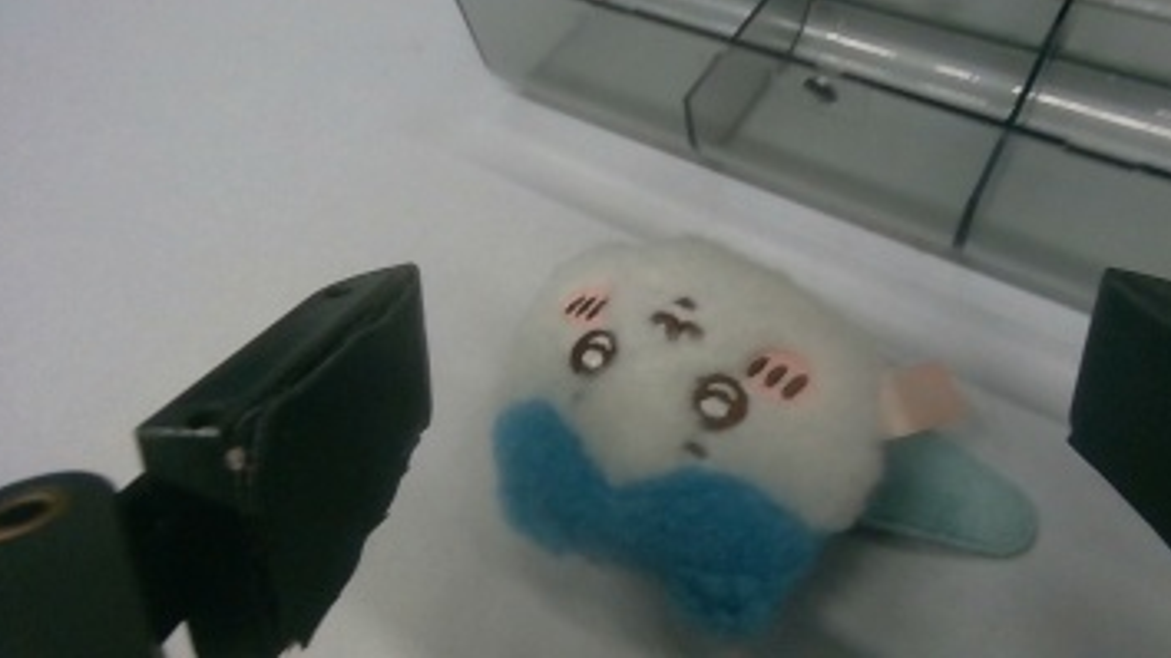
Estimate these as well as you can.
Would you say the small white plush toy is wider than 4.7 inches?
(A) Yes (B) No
(B)
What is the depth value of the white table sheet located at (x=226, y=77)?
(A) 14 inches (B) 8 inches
(B)
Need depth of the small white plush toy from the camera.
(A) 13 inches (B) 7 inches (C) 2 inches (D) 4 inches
(D)
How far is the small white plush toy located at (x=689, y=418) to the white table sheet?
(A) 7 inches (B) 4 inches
(A)
